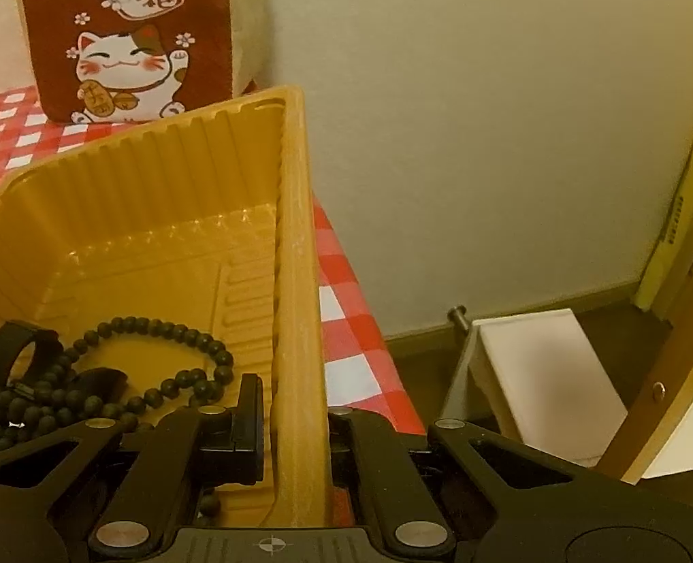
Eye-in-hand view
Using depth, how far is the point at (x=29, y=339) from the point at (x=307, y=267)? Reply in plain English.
The distance of the point at (x=29, y=339) from the point at (x=307, y=267) is about 13.6 centimeters.
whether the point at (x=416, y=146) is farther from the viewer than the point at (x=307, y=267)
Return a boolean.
True
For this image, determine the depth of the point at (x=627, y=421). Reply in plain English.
The camera is separated from the point at (x=627, y=421) by 38.8 centimeters.
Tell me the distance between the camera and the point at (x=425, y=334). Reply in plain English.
Measured from the camera, the point at (x=425, y=334) is 121.6 centimeters away.
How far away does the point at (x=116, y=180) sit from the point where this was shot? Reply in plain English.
The point at (x=116, y=180) is at a depth of 28.5 centimeters.
